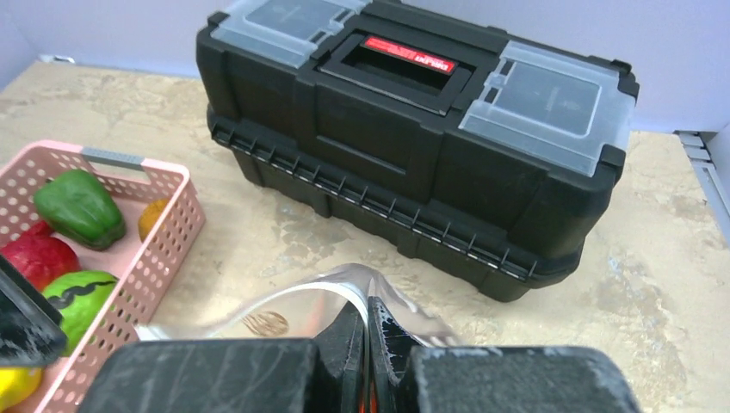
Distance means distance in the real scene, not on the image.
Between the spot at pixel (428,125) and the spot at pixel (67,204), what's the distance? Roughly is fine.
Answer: 41 centimeters
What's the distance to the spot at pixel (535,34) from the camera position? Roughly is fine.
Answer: 52 centimeters
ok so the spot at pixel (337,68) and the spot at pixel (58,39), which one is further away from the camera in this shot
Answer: the spot at pixel (58,39)
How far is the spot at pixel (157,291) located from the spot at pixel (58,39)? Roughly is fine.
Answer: 56 centimeters
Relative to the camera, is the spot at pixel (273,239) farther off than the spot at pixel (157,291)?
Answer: yes
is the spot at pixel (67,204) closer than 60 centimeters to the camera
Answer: yes
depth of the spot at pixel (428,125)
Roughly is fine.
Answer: 29 centimeters
